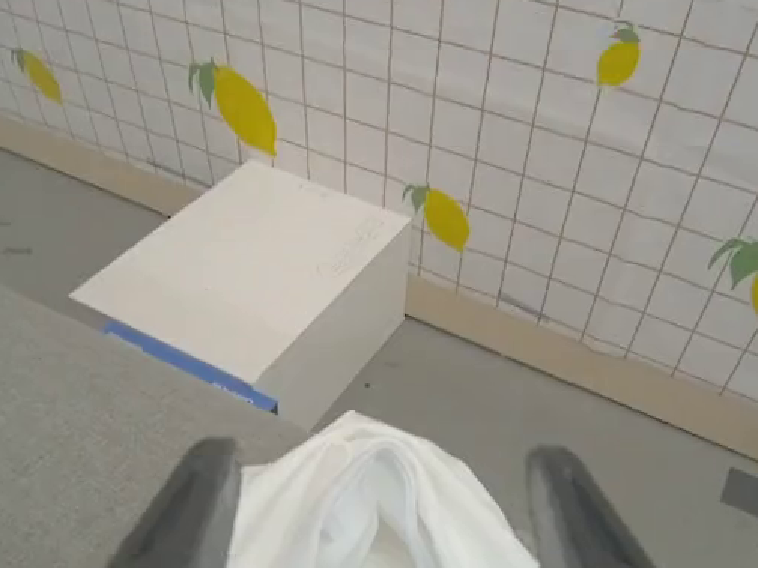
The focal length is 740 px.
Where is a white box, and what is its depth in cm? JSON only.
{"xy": [248, 278], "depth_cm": 73.8}
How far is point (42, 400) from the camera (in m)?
0.338
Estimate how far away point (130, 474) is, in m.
0.309
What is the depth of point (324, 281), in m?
0.735
